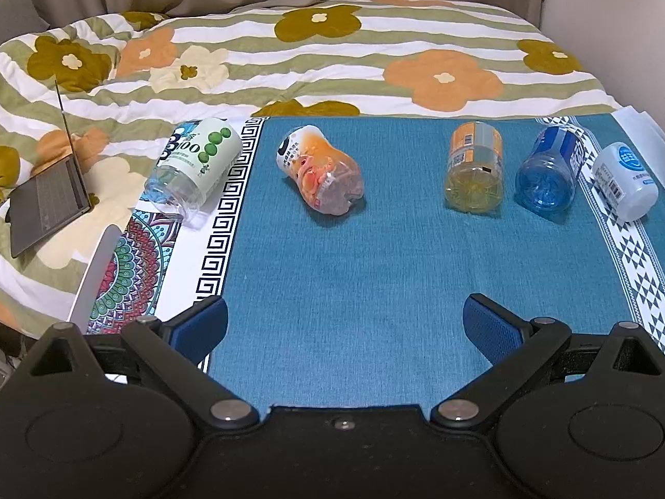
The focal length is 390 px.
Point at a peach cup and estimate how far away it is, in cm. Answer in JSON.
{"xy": [321, 176], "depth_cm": 34.3}
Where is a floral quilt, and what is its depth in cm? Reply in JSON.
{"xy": [352, 60], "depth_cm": 93.8}
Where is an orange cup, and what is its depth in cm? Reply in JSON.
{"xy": [474, 173], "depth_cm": 34.1}
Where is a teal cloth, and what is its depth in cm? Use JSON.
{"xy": [352, 266], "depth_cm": 34.5}
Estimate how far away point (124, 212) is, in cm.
64.4
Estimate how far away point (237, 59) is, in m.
0.995
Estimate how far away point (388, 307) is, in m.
0.318
